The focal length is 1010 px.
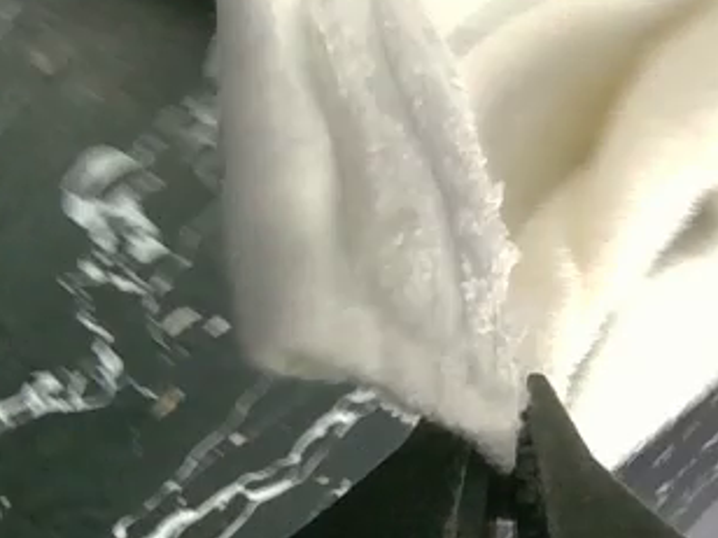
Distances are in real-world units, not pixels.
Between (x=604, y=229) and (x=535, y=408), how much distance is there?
0.096 meters

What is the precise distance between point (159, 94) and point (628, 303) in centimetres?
10.6

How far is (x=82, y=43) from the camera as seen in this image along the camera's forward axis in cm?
15.5

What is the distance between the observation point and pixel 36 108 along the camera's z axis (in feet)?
0.524

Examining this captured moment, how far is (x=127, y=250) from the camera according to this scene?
0.640 ft

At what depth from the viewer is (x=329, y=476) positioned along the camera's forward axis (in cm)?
32.9

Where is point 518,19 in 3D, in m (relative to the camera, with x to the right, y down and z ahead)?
(0.032, -0.049, 0.196)

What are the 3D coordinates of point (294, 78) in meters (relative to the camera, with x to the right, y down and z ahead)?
(-0.009, -0.030, 0.160)

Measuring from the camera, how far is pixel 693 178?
0.212 metres

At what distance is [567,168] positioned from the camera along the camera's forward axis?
0.691ft

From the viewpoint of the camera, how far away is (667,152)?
0.207m

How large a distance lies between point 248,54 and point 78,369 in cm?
8.3

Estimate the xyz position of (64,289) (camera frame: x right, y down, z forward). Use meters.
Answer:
(-0.052, 0.004, 0.193)

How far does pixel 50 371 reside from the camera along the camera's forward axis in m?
0.209

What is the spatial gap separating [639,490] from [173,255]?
0.537 meters

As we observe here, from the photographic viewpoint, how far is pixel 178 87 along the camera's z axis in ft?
0.567
